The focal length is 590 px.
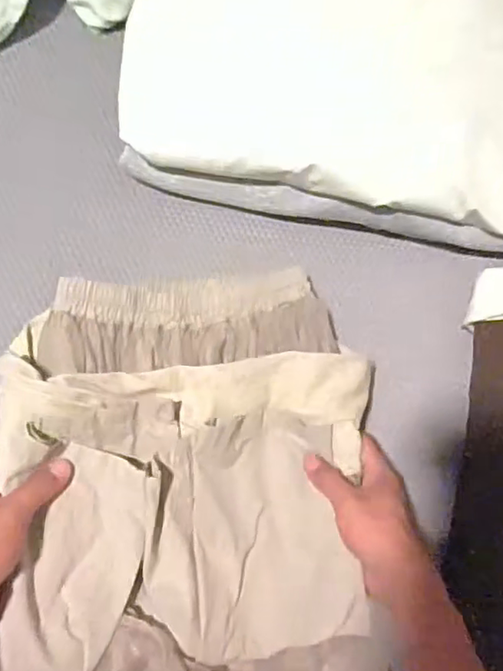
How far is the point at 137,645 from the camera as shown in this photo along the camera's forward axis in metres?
0.487

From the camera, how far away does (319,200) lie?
579mm

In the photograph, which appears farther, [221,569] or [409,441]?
[409,441]

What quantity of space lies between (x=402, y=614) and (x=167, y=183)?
429 mm

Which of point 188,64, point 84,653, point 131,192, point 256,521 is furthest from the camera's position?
point 131,192

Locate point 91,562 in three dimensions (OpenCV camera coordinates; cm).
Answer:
(-13.4, 19.0, 48.3)

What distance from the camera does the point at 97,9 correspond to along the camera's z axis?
592 millimetres

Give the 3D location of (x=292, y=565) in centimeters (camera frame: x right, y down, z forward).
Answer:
(3.8, 20.8, 52.3)

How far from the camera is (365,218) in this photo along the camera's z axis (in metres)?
0.576

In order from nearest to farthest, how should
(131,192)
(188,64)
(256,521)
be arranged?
1. (256,521)
2. (188,64)
3. (131,192)

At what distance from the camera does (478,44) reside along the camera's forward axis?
0.555 m

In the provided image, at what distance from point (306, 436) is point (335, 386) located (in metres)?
0.052

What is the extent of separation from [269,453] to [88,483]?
0.160 metres

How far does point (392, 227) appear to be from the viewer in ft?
1.937

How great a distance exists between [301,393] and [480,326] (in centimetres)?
20.7

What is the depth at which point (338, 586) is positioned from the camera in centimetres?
51.9

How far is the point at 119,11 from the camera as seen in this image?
23.47 inches

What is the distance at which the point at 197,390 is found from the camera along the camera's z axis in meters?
0.534

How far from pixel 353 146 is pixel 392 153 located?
36 mm

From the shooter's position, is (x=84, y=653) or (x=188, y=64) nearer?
(x=84, y=653)

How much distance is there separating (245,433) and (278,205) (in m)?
0.223

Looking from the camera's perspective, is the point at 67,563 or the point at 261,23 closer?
the point at 67,563

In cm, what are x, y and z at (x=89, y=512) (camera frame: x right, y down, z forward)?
(-13.7, 14.9, 49.1)
